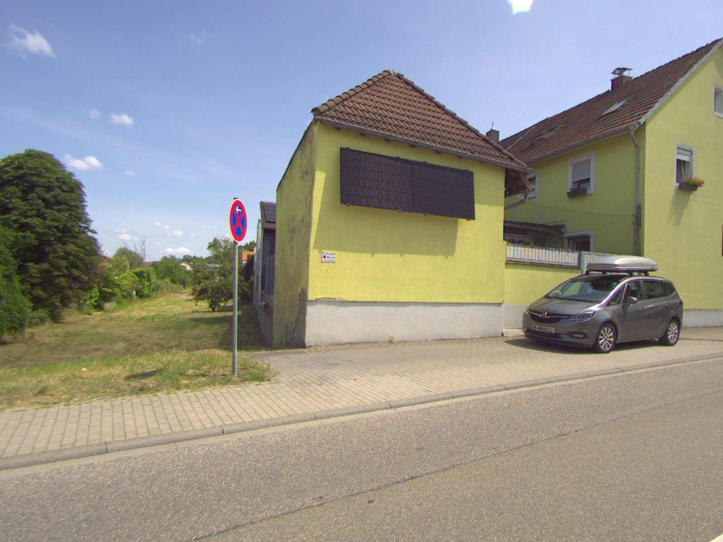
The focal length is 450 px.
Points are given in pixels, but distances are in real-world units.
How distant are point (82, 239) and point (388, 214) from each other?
31914 mm

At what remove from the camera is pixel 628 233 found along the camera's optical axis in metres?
14.2

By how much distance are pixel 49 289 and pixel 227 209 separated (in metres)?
33.9

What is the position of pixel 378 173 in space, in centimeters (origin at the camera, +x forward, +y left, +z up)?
(945, -36, 199)

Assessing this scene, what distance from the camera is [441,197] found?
32.9ft

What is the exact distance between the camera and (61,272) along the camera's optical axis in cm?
3427

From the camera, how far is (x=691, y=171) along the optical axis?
15182 millimetres

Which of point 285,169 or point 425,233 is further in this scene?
point 285,169

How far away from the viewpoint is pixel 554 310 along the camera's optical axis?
9575 mm

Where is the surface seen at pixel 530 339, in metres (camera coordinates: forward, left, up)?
(10.22, -3.89, -1.53)

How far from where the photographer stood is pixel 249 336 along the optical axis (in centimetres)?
2179

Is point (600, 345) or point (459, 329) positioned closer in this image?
point (600, 345)

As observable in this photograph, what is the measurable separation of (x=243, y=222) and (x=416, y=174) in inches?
183

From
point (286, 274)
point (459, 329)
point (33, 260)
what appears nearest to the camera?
point (459, 329)

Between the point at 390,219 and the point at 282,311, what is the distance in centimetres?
455

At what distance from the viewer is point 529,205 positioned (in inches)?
730

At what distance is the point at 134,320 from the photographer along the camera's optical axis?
33.6 metres

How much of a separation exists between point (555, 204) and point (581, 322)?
9171mm

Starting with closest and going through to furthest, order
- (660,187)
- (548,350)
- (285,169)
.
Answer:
(548,350) < (285,169) < (660,187)

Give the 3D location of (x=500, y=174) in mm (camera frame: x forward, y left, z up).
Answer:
(11331, -3542, 2345)

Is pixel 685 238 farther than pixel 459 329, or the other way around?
pixel 685 238

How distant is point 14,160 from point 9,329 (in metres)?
12.3

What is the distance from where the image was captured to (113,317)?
34983 mm
